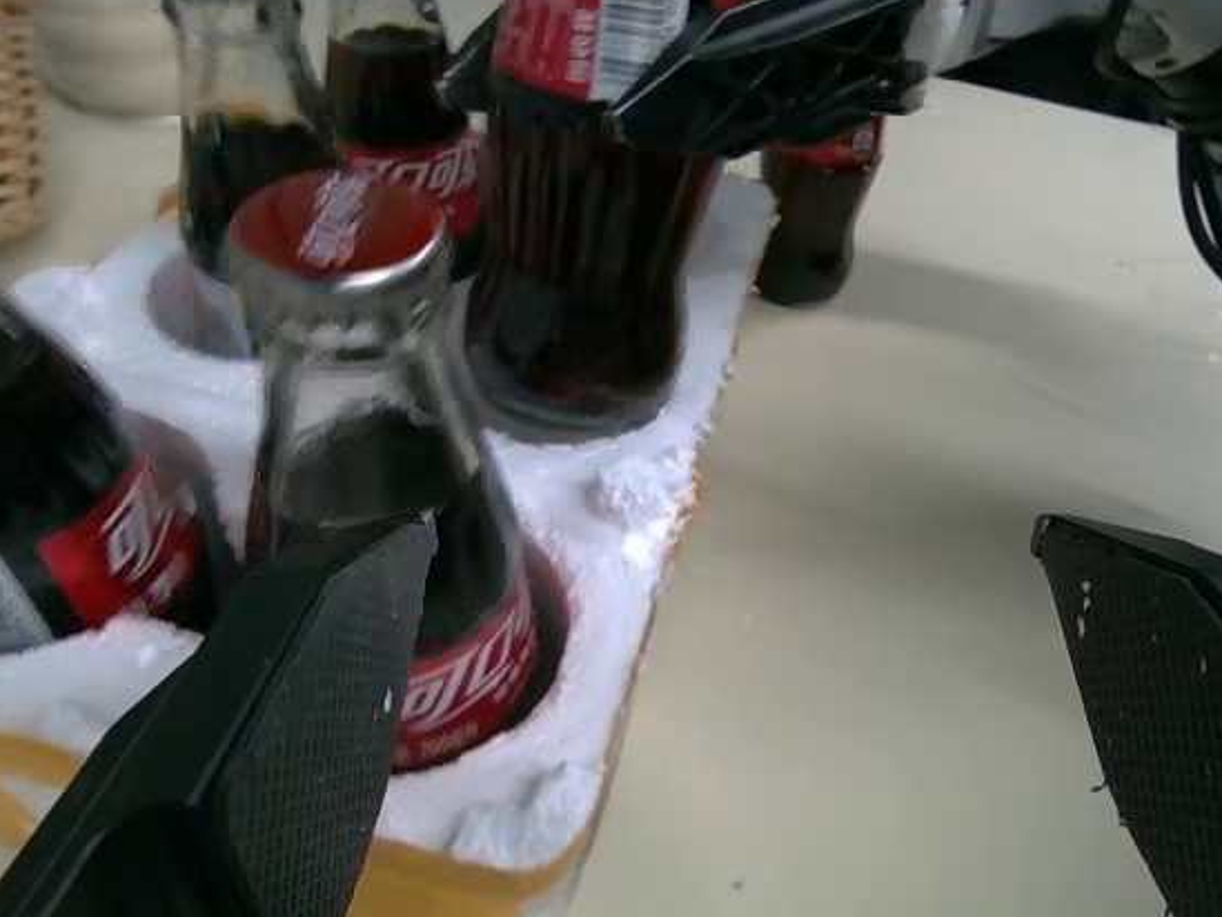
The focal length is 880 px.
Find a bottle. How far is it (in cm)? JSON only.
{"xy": [372, 437], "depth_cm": 12.9}
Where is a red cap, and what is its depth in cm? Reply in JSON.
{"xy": [317, 225], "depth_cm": 11.5}
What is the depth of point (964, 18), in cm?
22.6
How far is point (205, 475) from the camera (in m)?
0.197
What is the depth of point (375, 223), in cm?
11.7
